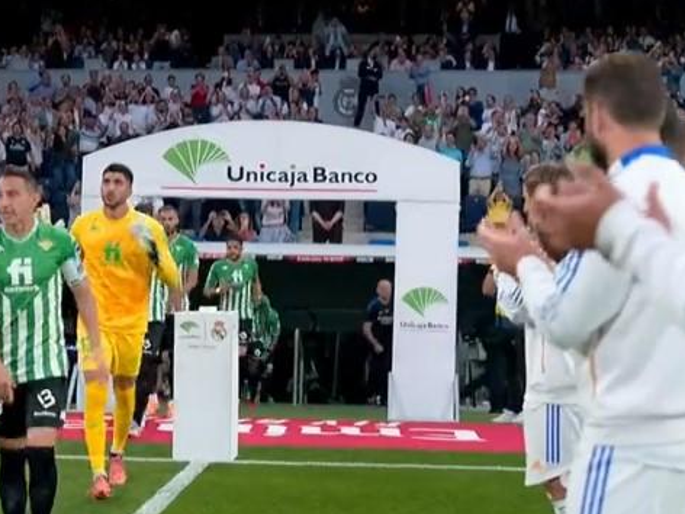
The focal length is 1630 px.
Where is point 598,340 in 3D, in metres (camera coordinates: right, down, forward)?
(0.71, 0.23, 4.62)

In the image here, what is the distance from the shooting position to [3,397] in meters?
8.41

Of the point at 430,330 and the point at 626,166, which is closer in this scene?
the point at 626,166

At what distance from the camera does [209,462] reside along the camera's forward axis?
44.8 feet

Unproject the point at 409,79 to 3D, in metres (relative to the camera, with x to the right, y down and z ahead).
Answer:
(1.28, -3.40, 31.49)

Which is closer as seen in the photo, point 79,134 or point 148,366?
point 148,366

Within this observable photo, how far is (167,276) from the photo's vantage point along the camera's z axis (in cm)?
1217

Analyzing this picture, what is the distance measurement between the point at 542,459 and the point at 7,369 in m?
2.86

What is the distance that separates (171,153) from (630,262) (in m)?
16.7

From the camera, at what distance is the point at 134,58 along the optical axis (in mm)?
33202

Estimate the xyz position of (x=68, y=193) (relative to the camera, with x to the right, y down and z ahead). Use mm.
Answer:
(-4473, -1040, 26444)

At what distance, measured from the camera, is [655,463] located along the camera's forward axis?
14.8ft

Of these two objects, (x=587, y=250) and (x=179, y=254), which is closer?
(x=587, y=250)

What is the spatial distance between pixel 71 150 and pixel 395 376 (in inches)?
381

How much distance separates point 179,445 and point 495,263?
9225mm

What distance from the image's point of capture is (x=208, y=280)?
67.7 ft

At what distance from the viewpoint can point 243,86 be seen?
30.4m

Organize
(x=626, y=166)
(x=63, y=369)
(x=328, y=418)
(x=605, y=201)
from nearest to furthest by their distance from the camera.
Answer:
(x=605, y=201)
(x=626, y=166)
(x=63, y=369)
(x=328, y=418)

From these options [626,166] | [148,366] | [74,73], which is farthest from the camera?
[74,73]

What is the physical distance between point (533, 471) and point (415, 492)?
3.74 metres

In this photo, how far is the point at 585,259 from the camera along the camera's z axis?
14.5ft

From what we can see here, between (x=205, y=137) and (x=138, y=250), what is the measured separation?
25.5ft

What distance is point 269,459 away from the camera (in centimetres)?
1409
